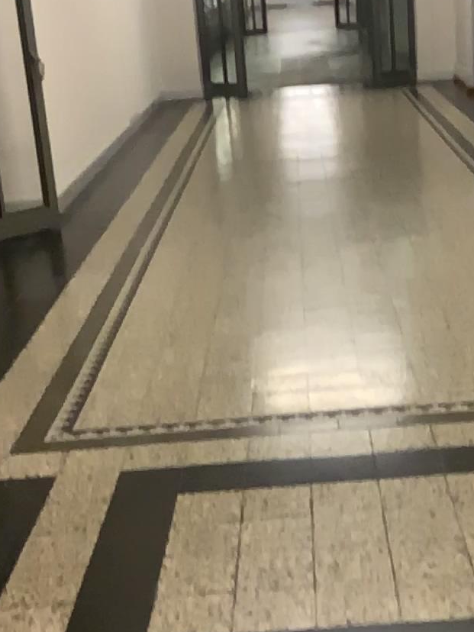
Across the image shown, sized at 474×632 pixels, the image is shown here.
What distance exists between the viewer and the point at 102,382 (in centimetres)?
478

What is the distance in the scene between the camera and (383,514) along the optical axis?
346cm

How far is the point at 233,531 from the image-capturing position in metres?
3.43

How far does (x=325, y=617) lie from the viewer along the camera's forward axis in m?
2.93

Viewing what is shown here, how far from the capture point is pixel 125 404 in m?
4.51

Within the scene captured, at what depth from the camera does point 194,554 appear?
3306 mm
